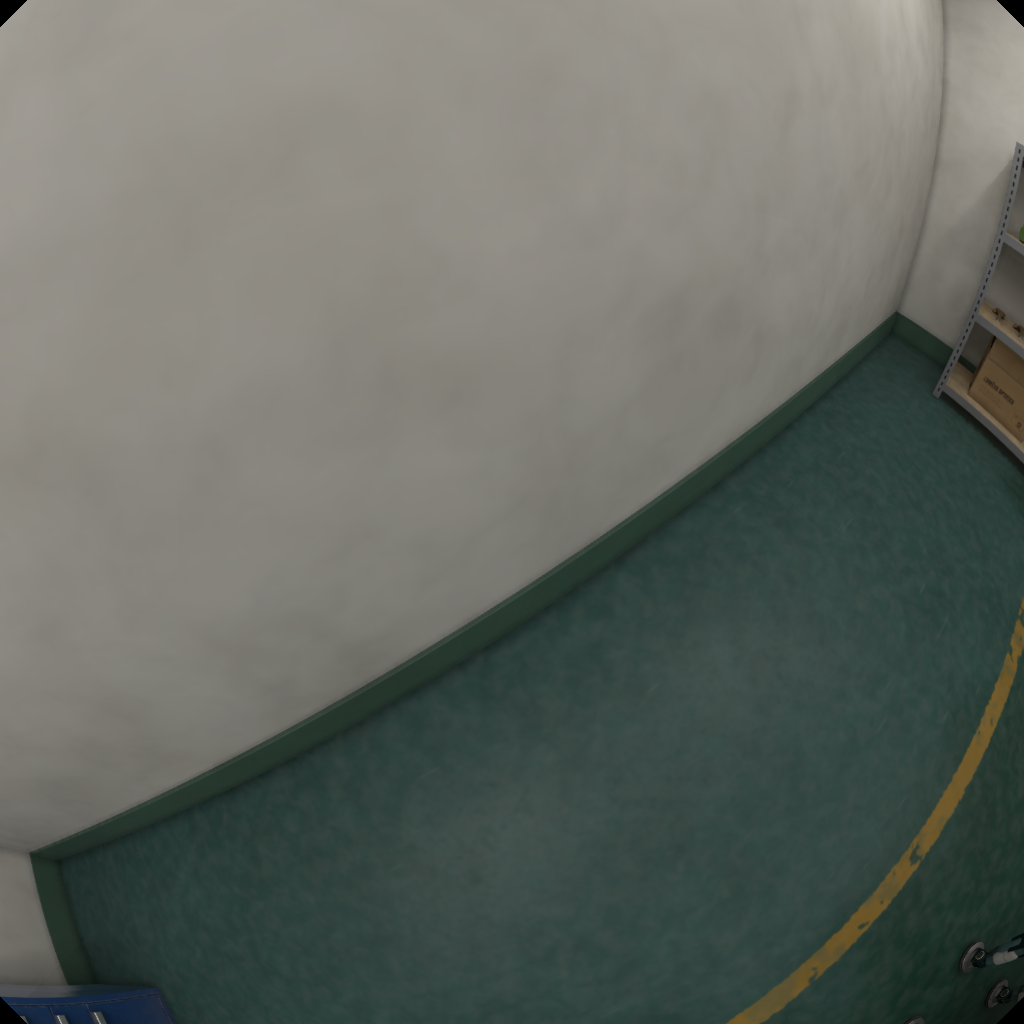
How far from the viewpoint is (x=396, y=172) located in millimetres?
275

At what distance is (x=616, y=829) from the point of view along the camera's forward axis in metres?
0.68

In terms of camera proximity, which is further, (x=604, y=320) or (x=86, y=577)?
(x=604, y=320)

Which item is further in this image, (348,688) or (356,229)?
(348,688)

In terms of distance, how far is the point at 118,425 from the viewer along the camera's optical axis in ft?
0.87

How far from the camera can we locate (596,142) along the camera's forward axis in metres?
0.33

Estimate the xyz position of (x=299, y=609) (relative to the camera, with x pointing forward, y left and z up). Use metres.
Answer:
(0.559, 0.312, -0.143)

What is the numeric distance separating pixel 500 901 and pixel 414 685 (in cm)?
53.3

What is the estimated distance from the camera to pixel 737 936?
0.47 m

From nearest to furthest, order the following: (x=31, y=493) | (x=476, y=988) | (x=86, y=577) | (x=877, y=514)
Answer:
(x=31, y=493)
(x=86, y=577)
(x=476, y=988)
(x=877, y=514)

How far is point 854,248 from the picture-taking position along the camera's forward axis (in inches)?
31.01

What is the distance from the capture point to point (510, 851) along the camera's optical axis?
67.9 cm

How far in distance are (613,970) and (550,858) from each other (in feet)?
1.03

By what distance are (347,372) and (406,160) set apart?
0.21 meters

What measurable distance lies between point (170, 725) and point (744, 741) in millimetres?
1160

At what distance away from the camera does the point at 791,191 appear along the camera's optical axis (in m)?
0.52

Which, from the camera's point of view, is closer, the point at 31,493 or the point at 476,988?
the point at 31,493

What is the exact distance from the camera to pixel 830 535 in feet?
3.22

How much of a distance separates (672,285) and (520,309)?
27.4cm

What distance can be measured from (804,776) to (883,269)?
1785 millimetres

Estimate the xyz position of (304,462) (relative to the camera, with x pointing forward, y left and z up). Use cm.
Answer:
(42.2, 22.5, 5.4)

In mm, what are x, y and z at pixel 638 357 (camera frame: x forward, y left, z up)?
(614, -197, 241)

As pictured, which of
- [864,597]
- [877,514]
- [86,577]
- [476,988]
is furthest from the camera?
[877,514]
